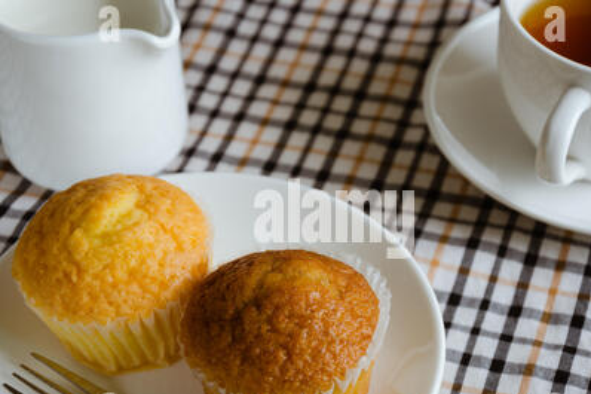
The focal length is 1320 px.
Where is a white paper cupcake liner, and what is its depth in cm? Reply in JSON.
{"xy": [121, 339], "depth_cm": 44.7}
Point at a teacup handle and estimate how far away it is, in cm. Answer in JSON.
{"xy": [562, 139], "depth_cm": 46.9}
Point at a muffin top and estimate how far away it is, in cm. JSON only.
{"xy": [112, 250], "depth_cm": 43.8}
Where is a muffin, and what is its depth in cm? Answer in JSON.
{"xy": [284, 344], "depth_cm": 41.6}
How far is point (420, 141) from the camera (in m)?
0.556
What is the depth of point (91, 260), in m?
0.436
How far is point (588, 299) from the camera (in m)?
0.489
